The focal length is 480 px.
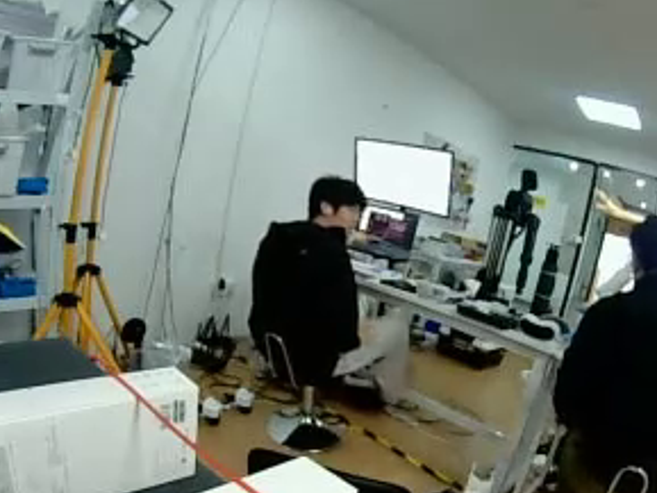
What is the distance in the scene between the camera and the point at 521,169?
19.306 ft

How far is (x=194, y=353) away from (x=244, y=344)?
49.6 cm

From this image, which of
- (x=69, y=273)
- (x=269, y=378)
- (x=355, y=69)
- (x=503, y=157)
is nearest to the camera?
(x=69, y=273)

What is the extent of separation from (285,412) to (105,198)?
4.785 ft

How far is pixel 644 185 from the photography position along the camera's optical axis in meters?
4.864

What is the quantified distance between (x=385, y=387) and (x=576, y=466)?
4.329 feet

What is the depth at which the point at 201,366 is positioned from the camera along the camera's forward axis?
2.669 metres

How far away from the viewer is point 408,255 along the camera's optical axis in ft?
8.171

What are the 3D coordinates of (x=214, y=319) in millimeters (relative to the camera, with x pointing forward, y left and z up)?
(3108, 758, -464)

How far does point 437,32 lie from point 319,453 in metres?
3.307

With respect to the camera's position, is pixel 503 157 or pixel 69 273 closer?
pixel 69 273

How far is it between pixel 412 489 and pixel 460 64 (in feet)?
12.498

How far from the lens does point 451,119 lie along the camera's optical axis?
15.590 ft

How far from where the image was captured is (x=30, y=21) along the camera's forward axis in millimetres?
1839

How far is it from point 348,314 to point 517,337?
26.63 inches

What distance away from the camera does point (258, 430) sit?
6.899 ft

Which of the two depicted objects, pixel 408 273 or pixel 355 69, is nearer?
pixel 408 273

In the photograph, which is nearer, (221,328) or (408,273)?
(408,273)

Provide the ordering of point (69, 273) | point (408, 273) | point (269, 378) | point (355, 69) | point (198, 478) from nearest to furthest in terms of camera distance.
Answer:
point (198, 478) → point (69, 273) → point (408, 273) → point (269, 378) → point (355, 69)

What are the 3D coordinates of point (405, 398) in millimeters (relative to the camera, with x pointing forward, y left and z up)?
(2481, -422, -818)

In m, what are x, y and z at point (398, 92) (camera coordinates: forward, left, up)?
(4.076, -0.594, 1.393)

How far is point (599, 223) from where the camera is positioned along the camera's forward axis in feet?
16.919

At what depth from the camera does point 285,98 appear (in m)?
3.209
